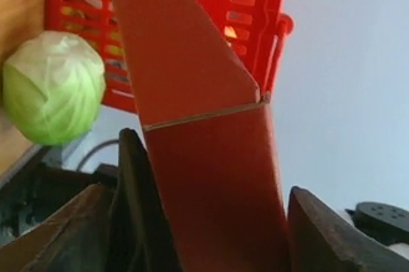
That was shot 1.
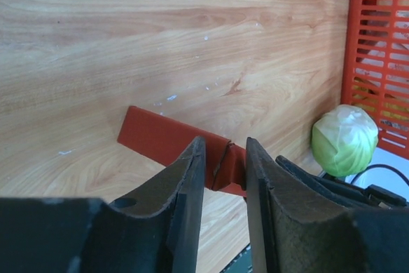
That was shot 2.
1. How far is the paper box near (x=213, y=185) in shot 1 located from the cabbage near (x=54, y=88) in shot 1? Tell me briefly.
Somewhere around 13.6 inches.
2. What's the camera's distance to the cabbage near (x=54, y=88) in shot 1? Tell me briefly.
Close to 17.5 inches.
